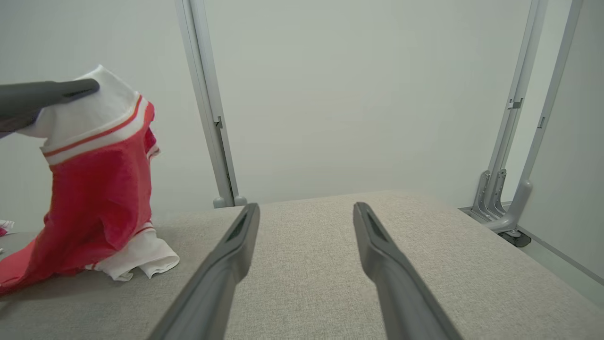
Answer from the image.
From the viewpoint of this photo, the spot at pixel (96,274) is twenty-nine centimetres away.
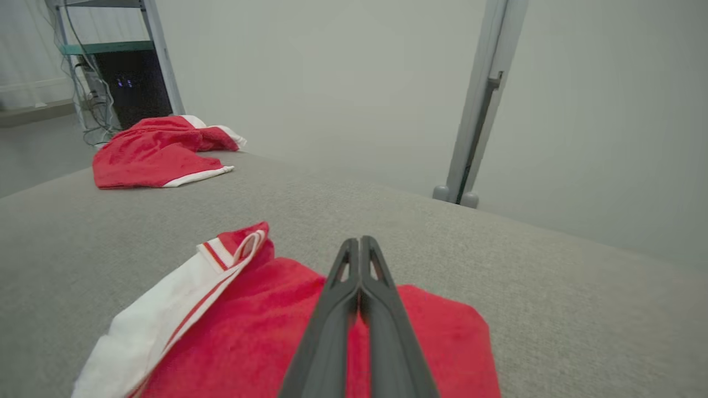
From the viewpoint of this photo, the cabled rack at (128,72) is one hundred eighty-four centimetres away.
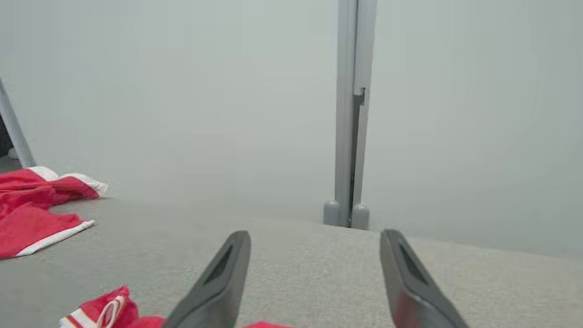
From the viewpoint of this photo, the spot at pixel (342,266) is thirty-five centimetres away.
